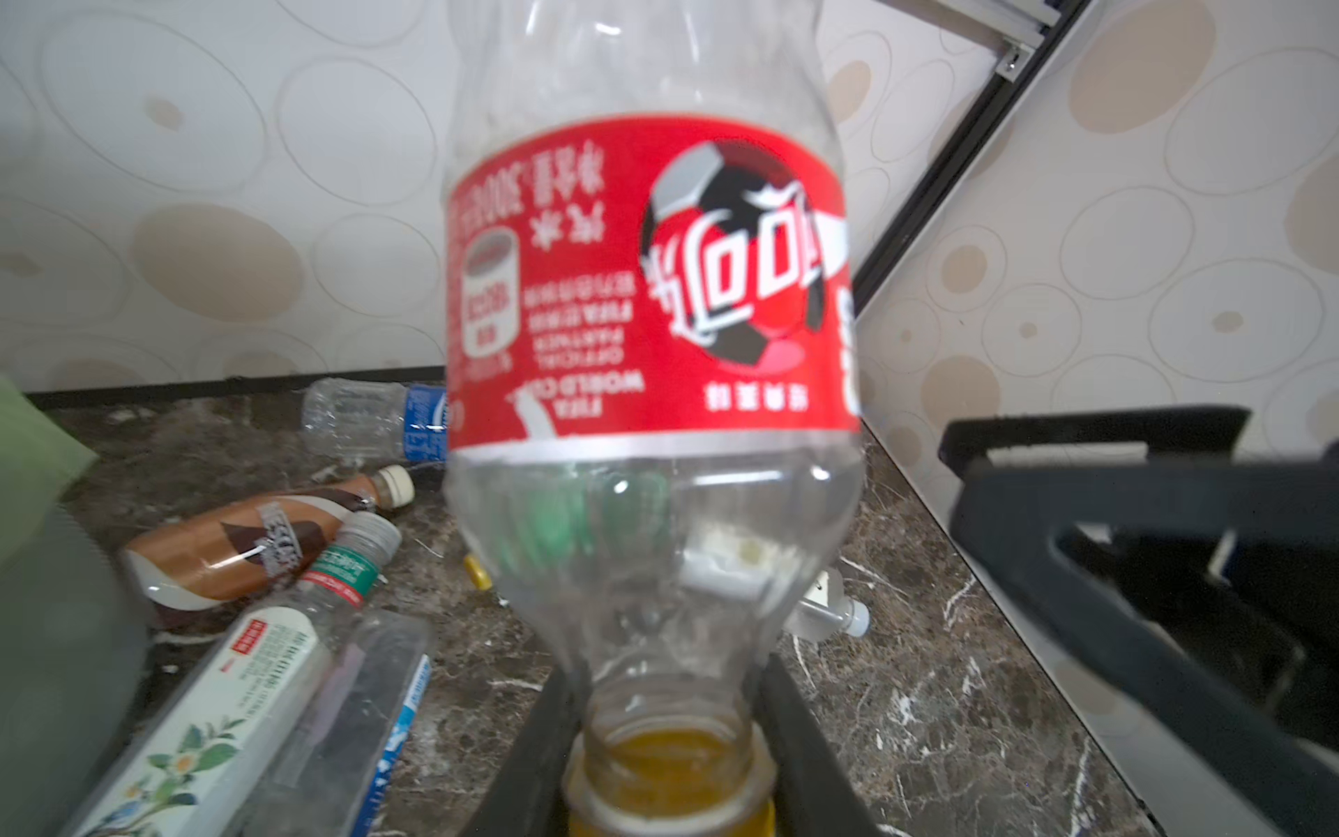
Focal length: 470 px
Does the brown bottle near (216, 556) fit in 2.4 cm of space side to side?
No.
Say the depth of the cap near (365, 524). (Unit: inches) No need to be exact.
About 14 in.
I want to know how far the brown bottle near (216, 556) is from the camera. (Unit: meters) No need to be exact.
It's about 0.30 m away.
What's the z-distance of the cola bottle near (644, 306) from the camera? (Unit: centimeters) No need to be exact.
It's about 7 cm away.
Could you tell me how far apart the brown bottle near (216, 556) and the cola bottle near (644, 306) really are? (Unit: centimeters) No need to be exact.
Best guess: 38 cm.
